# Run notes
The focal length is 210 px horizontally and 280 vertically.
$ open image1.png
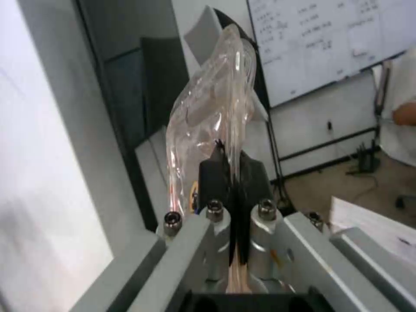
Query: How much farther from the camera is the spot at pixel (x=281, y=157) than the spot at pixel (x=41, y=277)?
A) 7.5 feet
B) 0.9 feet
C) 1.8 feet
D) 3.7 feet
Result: A
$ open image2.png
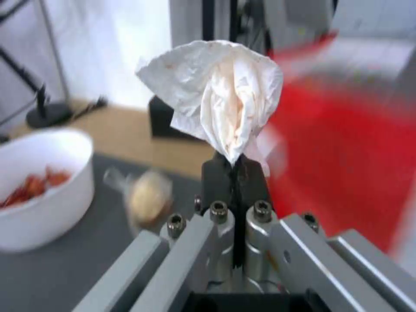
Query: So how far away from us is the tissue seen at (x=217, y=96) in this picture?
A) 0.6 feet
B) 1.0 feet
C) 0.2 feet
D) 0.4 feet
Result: D
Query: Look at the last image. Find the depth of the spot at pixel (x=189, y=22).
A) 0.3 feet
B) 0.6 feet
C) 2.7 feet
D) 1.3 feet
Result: C
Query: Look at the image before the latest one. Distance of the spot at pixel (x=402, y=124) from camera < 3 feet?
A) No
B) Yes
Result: A
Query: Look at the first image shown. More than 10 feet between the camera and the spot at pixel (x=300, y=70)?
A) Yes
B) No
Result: B
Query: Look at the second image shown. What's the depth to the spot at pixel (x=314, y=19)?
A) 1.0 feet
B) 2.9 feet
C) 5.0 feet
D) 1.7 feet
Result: C
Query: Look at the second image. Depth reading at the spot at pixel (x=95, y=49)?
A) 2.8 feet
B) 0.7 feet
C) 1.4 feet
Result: A
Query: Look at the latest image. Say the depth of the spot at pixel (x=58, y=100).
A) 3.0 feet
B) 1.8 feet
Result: A
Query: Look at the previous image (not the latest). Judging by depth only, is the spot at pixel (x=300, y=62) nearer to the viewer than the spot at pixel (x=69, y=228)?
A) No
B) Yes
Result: A
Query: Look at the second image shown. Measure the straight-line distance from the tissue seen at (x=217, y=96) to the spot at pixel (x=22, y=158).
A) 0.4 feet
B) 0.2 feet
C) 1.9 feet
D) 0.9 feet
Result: C
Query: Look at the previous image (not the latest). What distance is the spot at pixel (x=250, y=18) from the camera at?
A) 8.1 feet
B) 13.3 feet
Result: A
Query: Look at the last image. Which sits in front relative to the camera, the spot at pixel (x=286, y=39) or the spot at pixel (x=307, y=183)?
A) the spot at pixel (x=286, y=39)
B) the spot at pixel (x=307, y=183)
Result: B
